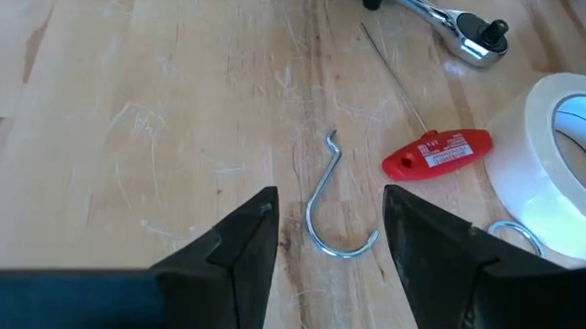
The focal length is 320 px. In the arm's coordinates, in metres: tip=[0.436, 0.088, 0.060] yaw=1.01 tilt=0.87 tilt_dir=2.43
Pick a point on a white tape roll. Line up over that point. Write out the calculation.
White tape roll: at (569, 105)
Going straight down, the gripper lands at: (298, 244)
Error right in the picture ≈ 0.179 m
Error up in the picture ≈ 0.093 m
Picture right, in the arm's axes = (cos(yaw), sin(yaw)) = (cos(1.01), sin(1.01)) = (0.532, 0.847)
Picture up, in the arm's axes = (-sin(yaw), cos(yaw)) = (-0.847, 0.532)
Move = error right × picture right + error up × picture up = 0.179 × (0.532, 0.847) + 0.093 × (-0.847, 0.532) = (0.016, 0.201) m
Target = tip + move = (0.436, 0.088) + (0.016, 0.201) = (0.452, 0.289) m
Distance to move = √(0.016² + 0.201²) = 0.202 m
Lined up to begin with (within 0.02 m)? 0.202 ≥ 0.02, so no
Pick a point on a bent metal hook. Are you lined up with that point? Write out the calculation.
Bent metal hook: at (334, 252)
Going straight down, the gripper lands at: (298, 244)
Error right in the picture ≈ 0.019 m
Error up in the picture ≈ -0.004 m
Picture right, in the arm's axes = (cos(yaw), sin(yaw)) = (cos(1.01), sin(1.01)) = (0.532, 0.847)
Picture up, in the arm's axes = (-sin(yaw), cos(yaw)) = (-0.847, 0.532)
Move = error right × picture right + error up × picture up = 0.019 × (0.532, 0.847) + (-0.004) × (-0.847, 0.532) = (0.013, 0.014) m
Target = tip + move = (0.436, 0.088) + (0.013, 0.014) = (0.449, 0.102) m
Distance to move = √(0.013² + 0.014²) = 0.019 m
Lined up (within 0.02 m)? 0.019 < 0.02, so yes
